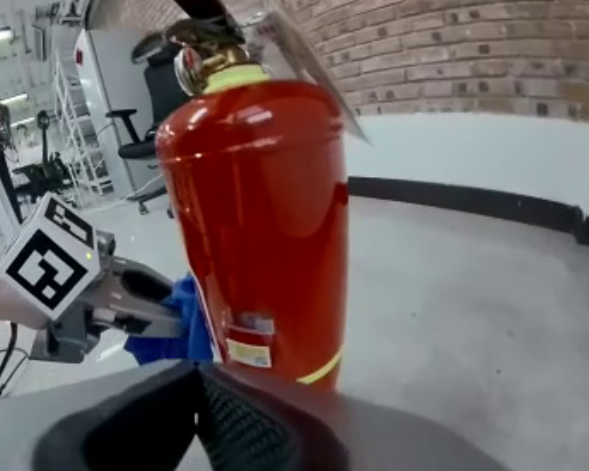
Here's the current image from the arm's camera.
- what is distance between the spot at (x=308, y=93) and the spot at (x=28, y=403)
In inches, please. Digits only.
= 7.0
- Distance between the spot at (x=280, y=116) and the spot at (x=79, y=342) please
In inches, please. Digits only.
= 9.4
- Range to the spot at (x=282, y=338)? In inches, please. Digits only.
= 6.8
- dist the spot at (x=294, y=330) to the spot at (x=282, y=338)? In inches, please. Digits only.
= 0.4
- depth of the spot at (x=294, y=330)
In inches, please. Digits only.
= 6.8
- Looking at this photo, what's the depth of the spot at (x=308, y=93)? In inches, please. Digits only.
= 5.3
